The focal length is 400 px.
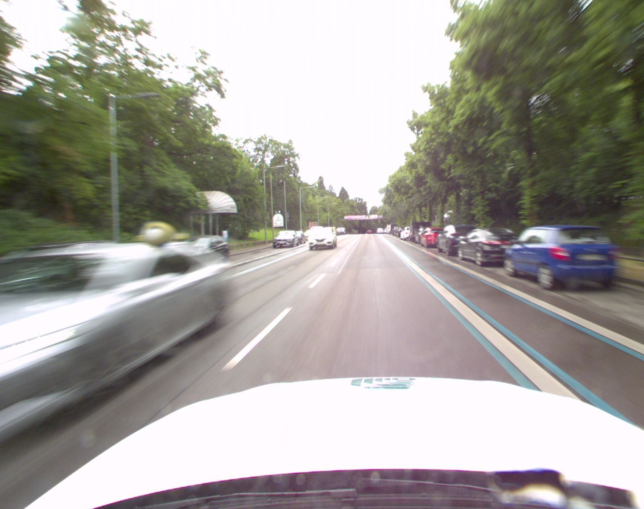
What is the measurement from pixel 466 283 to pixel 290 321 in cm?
543

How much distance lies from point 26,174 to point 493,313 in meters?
22.0

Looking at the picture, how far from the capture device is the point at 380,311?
7.29 meters

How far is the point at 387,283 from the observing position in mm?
10691

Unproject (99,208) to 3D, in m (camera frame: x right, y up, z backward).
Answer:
(-14.13, 3.05, -28.09)

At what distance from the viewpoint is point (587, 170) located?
67.0ft

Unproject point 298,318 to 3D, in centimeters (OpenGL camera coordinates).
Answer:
(-36, -109, -726)

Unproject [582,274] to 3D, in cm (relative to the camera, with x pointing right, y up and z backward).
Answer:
(575, -46, -814)

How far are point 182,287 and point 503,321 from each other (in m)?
4.71

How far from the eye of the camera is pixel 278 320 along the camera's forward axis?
690 cm

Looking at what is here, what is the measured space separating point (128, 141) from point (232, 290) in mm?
19909

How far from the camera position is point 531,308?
6.80 meters

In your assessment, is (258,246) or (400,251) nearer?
(400,251)

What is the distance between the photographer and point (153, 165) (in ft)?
98.9

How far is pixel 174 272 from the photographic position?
5283 millimetres

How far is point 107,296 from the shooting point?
14.5 feet

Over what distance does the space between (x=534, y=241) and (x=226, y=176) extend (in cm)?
3020

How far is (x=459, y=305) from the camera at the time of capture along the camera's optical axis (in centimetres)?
734

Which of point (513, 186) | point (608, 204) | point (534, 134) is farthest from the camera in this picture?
point (513, 186)

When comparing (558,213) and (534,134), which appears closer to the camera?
(534,134)

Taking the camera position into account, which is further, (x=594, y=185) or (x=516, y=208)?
(x=516, y=208)

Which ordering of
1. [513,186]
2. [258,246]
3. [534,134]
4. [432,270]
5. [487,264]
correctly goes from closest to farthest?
[432,270] → [487,264] → [534,134] → [513,186] → [258,246]

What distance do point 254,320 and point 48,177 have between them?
19520 mm
